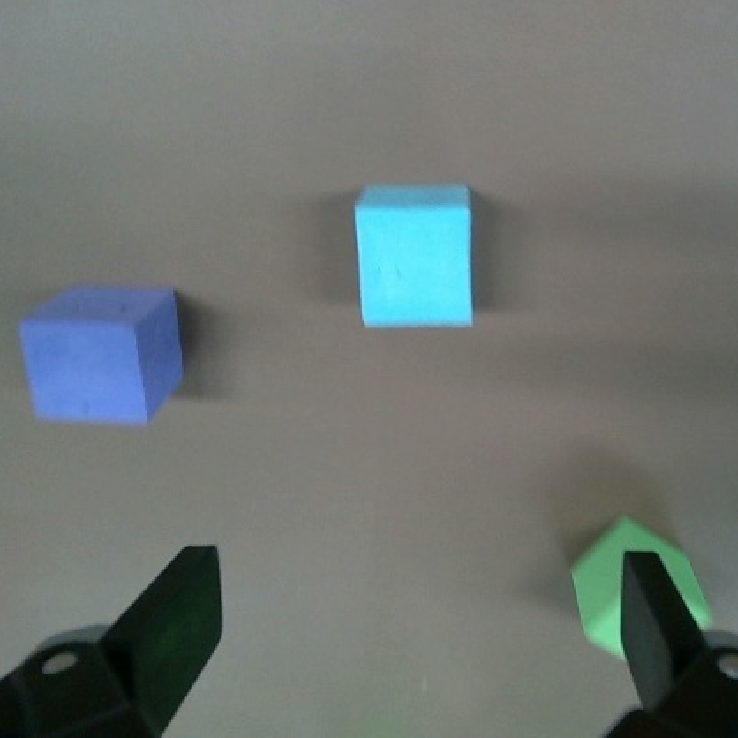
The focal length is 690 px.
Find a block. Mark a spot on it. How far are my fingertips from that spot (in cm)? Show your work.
Where the fingertips would meet: pixel (427, 565), depth ~ 16.4 cm
Block: pixel (101, 348), depth ~ 36.6 cm
Forward = object depth - fingertip depth = 36.6 - 16.4 = 20.2 cm
Right of the fingertips ~ -18.9 cm
Down from the fingertips ~ -4.3 cm
Distance = sqrt(forward**2 + right**2 + down**2) = sqrt(20.2**2 + (-18.9)**2 + (-4.3)**2) = 28.0 cm
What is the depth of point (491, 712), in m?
0.55
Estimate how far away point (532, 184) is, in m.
0.40
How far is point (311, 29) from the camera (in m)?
0.36
